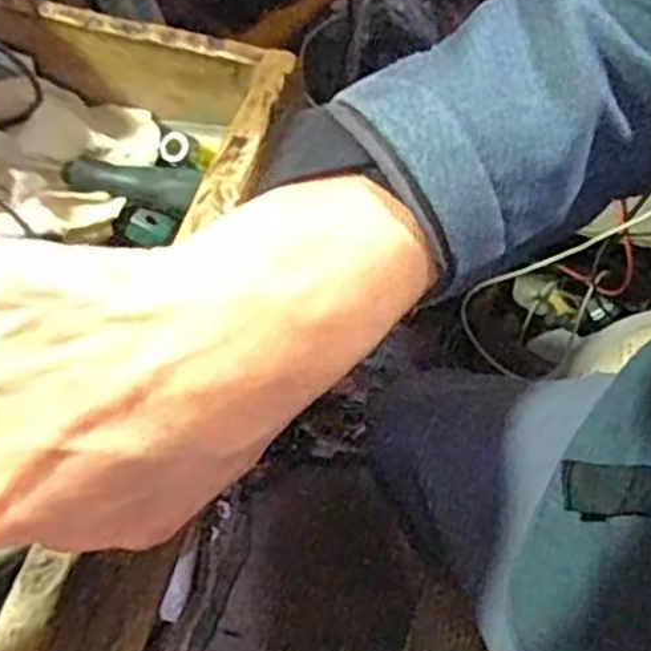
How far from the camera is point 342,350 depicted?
274 millimetres

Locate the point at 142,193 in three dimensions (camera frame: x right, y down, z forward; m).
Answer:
(-0.098, -0.075, 0.512)

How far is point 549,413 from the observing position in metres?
0.592

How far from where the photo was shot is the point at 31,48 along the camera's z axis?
1.720 ft

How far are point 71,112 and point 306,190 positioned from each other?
0.290 metres

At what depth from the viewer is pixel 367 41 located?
0.765 meters

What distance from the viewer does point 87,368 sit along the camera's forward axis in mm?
258

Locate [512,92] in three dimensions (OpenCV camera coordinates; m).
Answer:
(0.065, -0.081, 0.296)

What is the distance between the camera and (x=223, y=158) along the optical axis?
441 mm

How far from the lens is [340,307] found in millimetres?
272

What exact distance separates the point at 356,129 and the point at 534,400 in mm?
368

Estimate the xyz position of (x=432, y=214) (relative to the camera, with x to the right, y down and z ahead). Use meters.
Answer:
(0.035, -0.036, 0.282)

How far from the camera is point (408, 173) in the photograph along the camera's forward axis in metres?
0.281

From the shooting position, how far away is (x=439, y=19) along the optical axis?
0.757m

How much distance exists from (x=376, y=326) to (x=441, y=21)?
0.558 m

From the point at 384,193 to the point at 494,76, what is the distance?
0.199 ft

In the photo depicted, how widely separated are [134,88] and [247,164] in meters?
0.128
